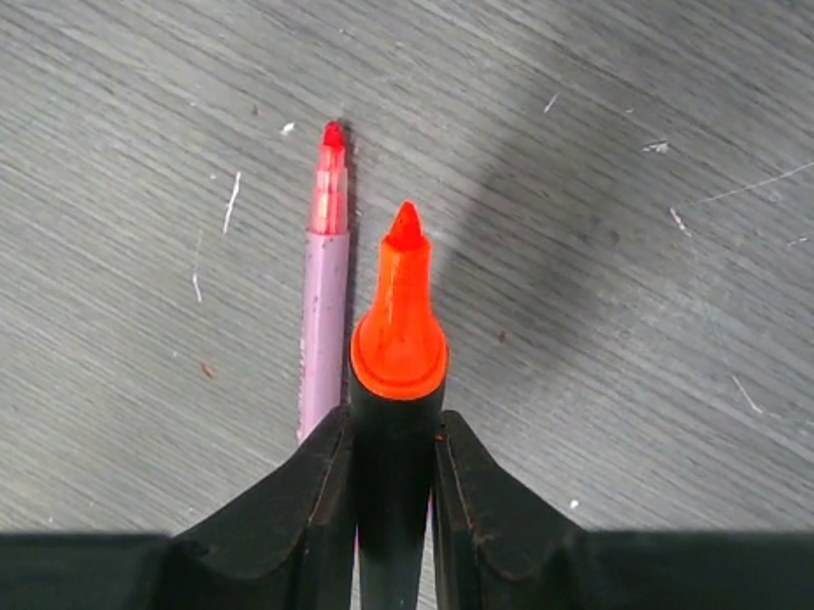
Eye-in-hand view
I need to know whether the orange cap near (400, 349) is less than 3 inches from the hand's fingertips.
yep
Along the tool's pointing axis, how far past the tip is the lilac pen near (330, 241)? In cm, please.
roughly 4.3 centimeters
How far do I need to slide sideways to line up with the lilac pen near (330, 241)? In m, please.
0.016 meters left
